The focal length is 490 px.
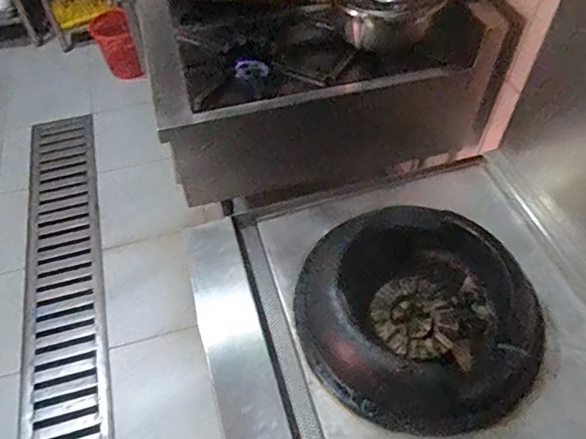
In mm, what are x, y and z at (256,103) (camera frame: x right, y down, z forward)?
(-77, -244, 1032)

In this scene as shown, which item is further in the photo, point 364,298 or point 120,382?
point 120,382

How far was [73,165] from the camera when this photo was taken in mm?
2012

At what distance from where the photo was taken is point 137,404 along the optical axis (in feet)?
4.844

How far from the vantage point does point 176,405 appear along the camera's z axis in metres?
1.462

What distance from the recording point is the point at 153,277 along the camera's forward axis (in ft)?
5.719

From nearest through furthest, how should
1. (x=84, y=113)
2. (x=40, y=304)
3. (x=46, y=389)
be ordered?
(x=46, y=389)
(x=40, y=304)
(x=84, y=113)

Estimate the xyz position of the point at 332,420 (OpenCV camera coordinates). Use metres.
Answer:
(0.061, 0.314, 0.782)

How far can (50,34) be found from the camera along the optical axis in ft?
8.164

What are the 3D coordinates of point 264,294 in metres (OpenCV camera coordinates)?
(-0.052, 0.137, 0.903)

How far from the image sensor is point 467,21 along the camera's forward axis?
1.029 m

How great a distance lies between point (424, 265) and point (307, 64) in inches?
21.06

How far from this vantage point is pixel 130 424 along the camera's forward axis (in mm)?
1437

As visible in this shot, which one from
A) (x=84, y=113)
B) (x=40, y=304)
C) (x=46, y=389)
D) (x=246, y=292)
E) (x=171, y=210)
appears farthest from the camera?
(x=84, y=113)

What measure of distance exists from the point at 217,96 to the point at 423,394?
2.360 ft

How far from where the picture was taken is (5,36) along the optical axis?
2279 mm

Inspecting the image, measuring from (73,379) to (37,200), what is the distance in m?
0.755

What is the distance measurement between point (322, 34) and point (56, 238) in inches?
49.65

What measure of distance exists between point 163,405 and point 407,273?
3.002 ft

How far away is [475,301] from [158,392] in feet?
3.327

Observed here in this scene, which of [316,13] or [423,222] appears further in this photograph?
[316,13]

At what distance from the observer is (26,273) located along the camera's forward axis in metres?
1.720
